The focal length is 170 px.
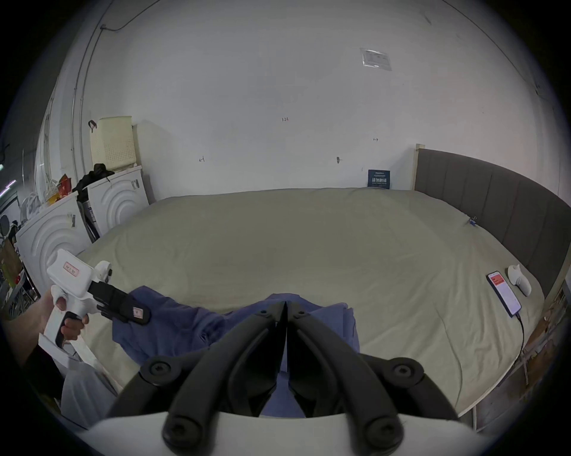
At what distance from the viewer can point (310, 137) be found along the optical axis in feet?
3.232

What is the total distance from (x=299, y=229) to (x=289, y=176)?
66.7 cm

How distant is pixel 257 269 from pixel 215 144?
104.8 centimetres

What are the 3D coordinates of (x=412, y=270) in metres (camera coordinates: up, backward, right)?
(-0.102, -0.329, 0.307)

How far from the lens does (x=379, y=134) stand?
3.021 feet

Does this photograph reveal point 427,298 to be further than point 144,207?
No

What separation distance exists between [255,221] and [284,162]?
2.032 ft

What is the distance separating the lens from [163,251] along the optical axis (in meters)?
0.467

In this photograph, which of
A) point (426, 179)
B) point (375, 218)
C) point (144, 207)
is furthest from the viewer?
point (144, 207)

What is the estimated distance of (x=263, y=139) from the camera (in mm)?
1016

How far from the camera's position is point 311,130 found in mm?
966

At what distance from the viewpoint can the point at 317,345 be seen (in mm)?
60

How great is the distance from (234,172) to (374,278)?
1.100 metres

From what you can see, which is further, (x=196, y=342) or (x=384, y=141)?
(x=384, y=141)

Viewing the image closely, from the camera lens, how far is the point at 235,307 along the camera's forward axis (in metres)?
0.287

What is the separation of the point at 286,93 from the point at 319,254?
1.032 meters

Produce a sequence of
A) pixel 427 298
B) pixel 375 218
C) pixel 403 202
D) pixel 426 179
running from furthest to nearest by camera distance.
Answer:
pixel 426 179, pixel 403 202, pixel 375 218, pixel 427 298

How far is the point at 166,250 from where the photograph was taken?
0.475m

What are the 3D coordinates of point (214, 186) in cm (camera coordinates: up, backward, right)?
(31.8, -118.4, -53.8)

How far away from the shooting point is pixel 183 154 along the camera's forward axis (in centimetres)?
108.3

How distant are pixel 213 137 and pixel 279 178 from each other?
0.573 metres

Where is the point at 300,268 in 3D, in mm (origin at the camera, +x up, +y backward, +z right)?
(-92, -381, 34)

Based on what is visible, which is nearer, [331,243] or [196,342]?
[196,342]
